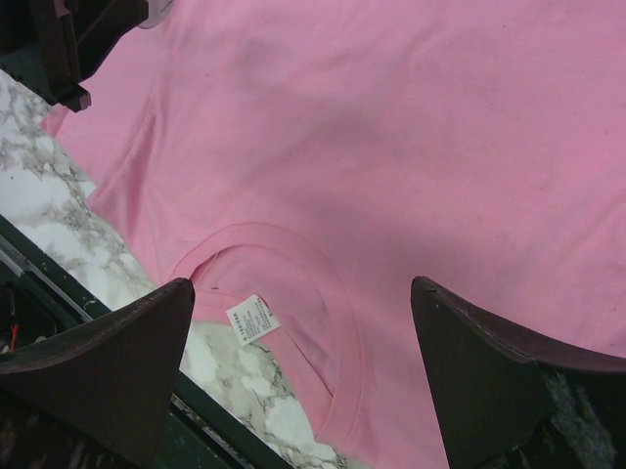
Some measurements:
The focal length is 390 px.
Prompt: how far is the pink T-shirt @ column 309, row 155 in front of gripper along the direction its pointing
A) 3.8 in
B) 5.7 in
Response: B) 5.7 in

Prompt: Hey, is the hand aimed at the pink T-shirt to within about 0.9 in?
A) Yes
B) No
Response: B) No

